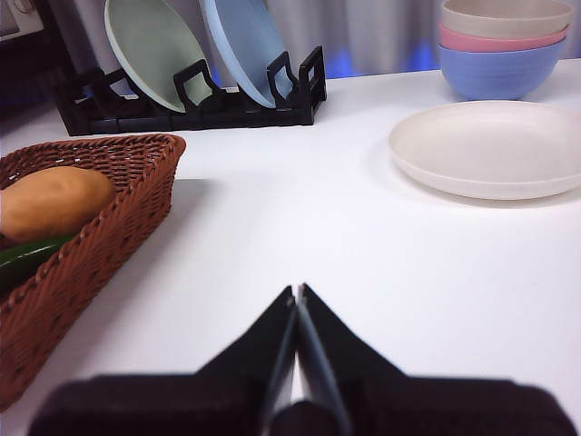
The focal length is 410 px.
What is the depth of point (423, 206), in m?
0.37
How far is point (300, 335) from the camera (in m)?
0.11
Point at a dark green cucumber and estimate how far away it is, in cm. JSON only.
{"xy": [21, 261], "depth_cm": 30.9}
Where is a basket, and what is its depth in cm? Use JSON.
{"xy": [41, 309], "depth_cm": 24.4}
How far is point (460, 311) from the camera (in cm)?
26.1
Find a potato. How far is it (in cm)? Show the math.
Location: (51, 202)
Edges: (49, 168), (61, 235)
Apparent span = √((61 − 49)² + (235 − 168)²) = 68 px
Actual span ≈ 5.8 cm
Distance from the camera = focal length × actual span ÷ apparent span = 410 × 5.8 ÷ 68 = 35.0 cm
